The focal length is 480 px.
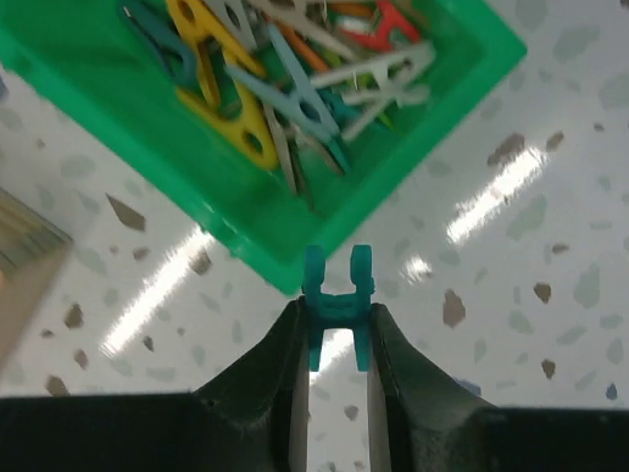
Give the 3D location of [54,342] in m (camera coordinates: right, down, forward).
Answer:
(-0.163, 0.067, 0.305)

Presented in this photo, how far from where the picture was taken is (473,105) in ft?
0.51

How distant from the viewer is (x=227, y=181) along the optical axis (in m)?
0.20

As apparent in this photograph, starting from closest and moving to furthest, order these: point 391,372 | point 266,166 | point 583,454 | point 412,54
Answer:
1. point 583,454
2. point 391,372
3. point 412,54
4. point 266,166

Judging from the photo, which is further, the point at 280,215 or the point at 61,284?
the point at 61,284

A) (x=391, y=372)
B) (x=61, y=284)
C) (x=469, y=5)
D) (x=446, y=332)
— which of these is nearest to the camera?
(x=391, y=372)

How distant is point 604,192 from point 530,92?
64 millimetres

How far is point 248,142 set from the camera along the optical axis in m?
0.24

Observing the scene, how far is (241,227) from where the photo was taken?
0.592ft

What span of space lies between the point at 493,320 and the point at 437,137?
142mm

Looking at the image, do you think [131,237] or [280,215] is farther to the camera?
[131,237]

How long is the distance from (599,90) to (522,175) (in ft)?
0.17

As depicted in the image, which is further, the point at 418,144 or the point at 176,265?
the point at 176,265

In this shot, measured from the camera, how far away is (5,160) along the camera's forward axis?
0.27 meters

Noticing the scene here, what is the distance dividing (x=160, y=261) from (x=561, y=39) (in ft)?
0.77

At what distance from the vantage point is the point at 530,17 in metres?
0.22

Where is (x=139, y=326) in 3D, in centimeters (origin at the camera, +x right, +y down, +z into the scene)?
(-10.5, 5.5, 29.3)

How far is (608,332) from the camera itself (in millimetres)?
255

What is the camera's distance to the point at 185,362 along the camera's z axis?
0.30 metres

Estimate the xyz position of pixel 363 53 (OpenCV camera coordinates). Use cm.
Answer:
(2.2, -7.9, 21.0)

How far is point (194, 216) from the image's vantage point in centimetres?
18.1

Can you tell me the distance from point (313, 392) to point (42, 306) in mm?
173
